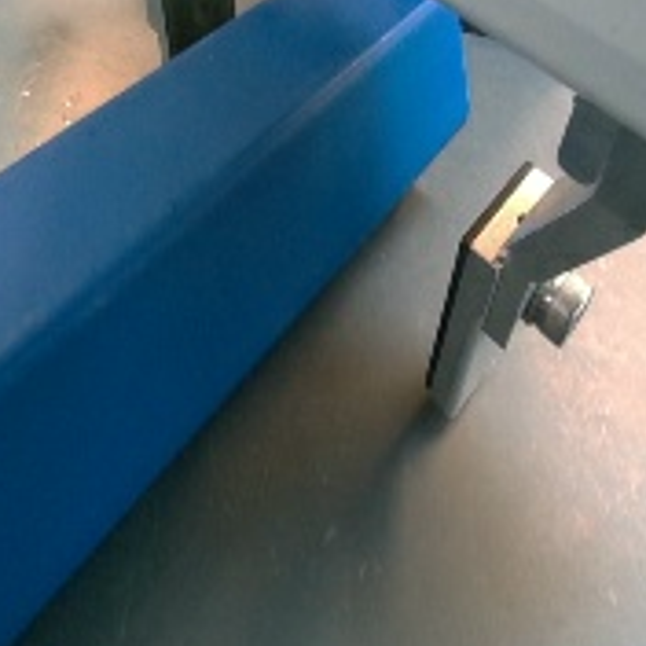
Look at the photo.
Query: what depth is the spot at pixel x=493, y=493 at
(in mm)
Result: Roughly 125 millimetres
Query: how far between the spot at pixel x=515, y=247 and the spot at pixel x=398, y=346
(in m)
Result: Roughly 0.040 metres
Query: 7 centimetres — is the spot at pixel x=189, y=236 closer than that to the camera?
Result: No
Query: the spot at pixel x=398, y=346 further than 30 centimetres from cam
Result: No
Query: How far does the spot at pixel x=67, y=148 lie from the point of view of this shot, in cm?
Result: Roughly 10.4 centimetres
